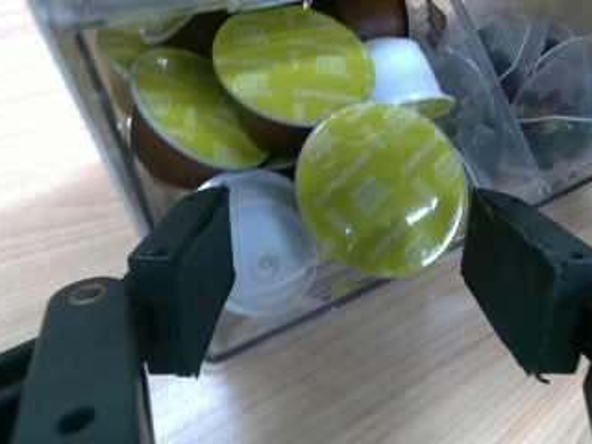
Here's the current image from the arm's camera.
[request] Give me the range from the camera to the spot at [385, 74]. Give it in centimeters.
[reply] 14.4 cm.
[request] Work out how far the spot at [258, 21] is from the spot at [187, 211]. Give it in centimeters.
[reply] 7.8 cm.
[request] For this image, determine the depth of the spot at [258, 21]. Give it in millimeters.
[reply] 133 mm.
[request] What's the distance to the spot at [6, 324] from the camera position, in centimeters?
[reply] 18.3 cm.
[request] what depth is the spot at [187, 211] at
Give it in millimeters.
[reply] 90 mm.
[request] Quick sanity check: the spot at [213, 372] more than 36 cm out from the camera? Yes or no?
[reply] No.
